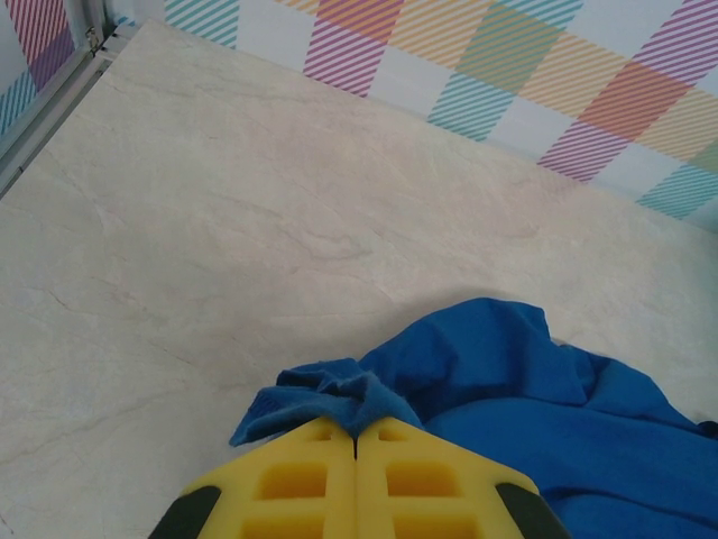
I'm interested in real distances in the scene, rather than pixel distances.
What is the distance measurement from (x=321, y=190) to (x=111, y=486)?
32.4cm

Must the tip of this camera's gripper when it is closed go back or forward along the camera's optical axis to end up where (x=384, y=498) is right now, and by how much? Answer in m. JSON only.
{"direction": "back", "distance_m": 0.033}

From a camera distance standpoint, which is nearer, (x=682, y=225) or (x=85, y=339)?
(x=85, y=339)

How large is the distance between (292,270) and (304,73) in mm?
290

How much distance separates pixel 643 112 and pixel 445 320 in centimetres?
39.4

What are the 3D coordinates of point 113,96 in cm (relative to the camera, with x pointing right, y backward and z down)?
(-25.0, -45.6, -18.3)

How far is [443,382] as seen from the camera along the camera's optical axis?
0.36 meters

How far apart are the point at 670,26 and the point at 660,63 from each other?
0.04m

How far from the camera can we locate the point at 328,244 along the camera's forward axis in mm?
446

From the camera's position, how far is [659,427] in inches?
15.76

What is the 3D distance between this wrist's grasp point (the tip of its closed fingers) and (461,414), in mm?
262

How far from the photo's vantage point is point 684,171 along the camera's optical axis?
0.60 metres

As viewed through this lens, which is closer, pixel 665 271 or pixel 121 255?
pixel 121 255

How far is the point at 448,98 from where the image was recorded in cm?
56.3

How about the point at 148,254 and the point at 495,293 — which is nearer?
the point at 148,254

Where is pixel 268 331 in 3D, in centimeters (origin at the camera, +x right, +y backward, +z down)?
(-7.3, -38.2, 5.3)

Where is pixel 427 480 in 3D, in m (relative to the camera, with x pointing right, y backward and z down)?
(0.012, -0.072, 0.034)

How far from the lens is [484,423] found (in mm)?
334

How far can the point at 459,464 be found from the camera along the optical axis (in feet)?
0.23

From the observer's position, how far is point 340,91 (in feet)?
1.87

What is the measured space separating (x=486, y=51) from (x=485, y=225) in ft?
0.66

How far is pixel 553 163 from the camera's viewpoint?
2.042 feet

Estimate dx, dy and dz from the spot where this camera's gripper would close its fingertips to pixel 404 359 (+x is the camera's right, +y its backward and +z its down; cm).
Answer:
(4.1, -26.6, 3.7)

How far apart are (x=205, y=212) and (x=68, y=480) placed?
240 mm

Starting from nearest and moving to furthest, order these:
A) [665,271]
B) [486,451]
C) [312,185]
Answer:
[486,451], [312,185], [665,271]

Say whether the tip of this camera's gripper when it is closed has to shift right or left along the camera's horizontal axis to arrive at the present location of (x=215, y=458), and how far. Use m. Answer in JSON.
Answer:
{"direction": "left", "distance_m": 0.101}

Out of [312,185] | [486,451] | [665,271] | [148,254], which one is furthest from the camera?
[665,271]
